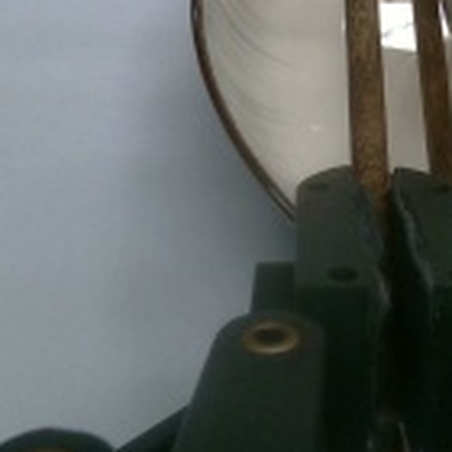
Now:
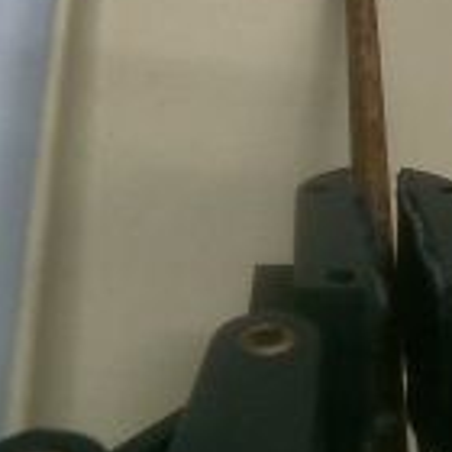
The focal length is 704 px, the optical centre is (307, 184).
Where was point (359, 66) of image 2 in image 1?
moved
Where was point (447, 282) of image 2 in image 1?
on the gripper
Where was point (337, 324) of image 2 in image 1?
on the gripper
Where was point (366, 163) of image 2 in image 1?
on the gripper
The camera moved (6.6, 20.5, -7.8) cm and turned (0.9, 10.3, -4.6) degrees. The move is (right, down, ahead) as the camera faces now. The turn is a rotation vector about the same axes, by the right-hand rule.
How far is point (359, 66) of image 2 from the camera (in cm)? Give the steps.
Same point in image 1: it moved, so can't triangulate
Depth: about 15.4 cm
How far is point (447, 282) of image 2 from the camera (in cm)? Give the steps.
Same point in image 1: it moves with the camera, so can't triangulate
Depth: about 7.6 cm
